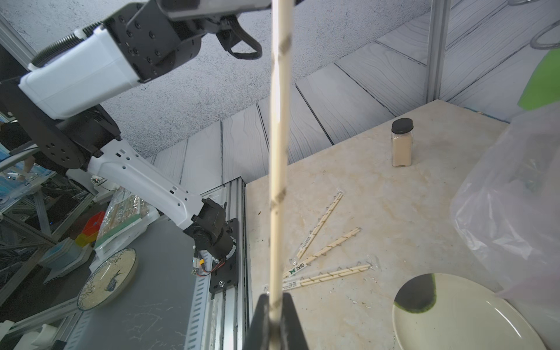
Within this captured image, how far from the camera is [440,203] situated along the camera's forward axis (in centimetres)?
39.4

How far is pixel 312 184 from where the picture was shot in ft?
1.85

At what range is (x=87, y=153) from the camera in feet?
1.02

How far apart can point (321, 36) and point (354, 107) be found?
226 mm

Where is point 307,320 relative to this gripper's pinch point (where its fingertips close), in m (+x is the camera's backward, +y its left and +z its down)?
(-0.243, -0.053, 0.166)

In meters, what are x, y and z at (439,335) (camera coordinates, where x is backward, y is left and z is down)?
(-0.265, -0.222, 0.188)

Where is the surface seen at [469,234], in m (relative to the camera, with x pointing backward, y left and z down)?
(-0.172, -0.170, 0.039)

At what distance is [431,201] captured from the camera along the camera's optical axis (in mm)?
402

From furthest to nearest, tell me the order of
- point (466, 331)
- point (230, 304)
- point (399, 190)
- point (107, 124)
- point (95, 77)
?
1. point (399, 190)
2. point (230, 304)
3. point (107, 124)
4. point (466, 331)
5. point (95, 77)

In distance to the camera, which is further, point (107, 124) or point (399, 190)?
point (399, 190)

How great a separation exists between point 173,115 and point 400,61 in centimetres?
70.1

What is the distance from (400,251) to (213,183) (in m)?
0.61

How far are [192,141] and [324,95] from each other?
445mm

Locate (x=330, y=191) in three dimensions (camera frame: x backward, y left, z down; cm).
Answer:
(-52.1, -14.4, 1.3)

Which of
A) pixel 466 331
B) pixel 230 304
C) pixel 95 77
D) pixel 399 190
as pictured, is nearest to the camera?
pixel 95 77

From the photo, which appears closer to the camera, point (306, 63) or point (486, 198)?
point (486, 198)

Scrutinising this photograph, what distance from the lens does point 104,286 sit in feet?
1.88

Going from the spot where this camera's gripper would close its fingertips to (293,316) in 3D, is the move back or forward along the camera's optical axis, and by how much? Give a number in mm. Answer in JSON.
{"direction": "back", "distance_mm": 19}

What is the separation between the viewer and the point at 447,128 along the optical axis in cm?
52.3

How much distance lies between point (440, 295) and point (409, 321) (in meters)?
0.06

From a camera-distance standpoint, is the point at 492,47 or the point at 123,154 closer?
the point at 123,154

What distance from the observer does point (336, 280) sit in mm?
366

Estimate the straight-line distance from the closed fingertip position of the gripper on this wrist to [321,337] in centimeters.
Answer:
29.1

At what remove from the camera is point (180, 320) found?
419 millimetres

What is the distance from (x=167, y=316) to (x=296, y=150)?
567 millimetres

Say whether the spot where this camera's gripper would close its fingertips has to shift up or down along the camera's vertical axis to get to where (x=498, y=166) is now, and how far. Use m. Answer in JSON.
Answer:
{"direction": "up", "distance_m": 0.066}

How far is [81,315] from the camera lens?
0.54 metres
